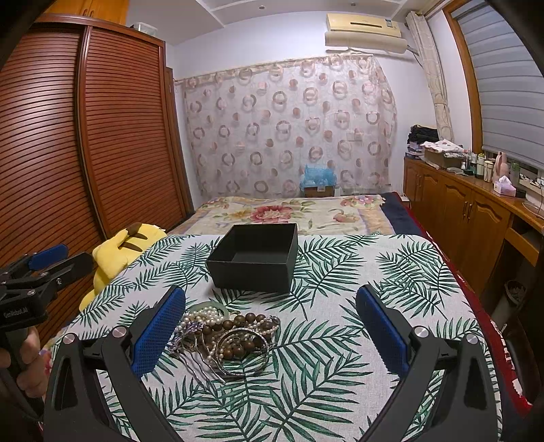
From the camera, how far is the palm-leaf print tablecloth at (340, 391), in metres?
around 0.157 metres

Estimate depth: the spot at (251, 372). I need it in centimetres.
around 19.4 centimetres

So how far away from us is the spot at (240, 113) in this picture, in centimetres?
around 196.2 centimetres

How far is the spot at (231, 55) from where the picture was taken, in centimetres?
around 169.4 centimetres

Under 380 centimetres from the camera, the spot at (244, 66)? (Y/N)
Y

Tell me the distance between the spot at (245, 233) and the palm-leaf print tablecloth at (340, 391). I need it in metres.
around 0.324 metres

